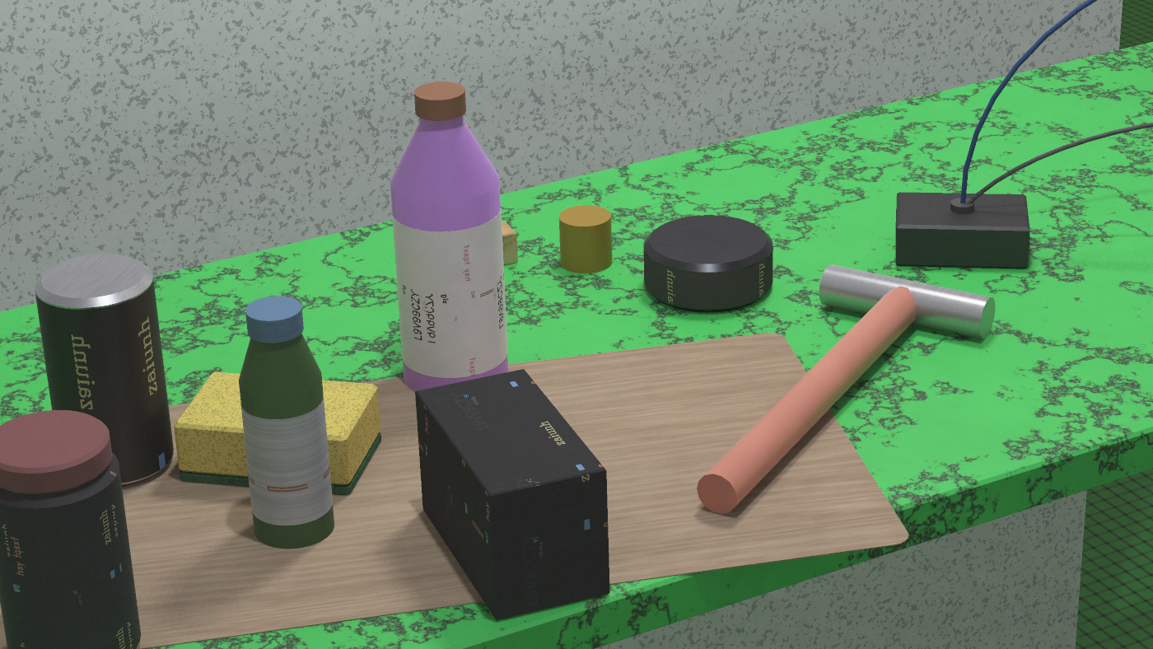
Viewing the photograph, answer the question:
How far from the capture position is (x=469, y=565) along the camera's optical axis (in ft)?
4.316

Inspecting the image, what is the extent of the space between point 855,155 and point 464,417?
1.959 feet

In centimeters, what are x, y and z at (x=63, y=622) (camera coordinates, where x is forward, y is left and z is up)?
(122.4, 25.4, -14.8)

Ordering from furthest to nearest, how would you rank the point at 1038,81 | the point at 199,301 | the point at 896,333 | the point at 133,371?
the point at 1038,81, the point at 199,301, the point at 896,333, the point at 133,371

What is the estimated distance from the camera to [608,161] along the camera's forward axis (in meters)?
2.033

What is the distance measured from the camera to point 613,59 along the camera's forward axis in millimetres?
1997

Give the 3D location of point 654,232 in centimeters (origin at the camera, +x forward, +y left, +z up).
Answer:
(163.2, -5.1, 6.1)

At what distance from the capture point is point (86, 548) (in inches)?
47.71

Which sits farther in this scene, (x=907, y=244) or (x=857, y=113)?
(x=857, y=113)

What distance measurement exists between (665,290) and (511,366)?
12.6cm

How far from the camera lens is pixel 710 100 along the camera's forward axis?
205.8 centimetres

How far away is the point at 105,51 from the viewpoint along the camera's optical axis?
1789 mm

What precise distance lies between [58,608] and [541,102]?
0.856m

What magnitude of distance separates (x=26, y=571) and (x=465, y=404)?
257mm

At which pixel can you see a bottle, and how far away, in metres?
[285, 428], 1.322 metres

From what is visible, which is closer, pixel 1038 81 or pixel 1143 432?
pixel 1143 432

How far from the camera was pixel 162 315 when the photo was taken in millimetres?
1621

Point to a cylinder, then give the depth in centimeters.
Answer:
(585, 239), 164.8 centimeters

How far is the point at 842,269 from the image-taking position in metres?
1.591
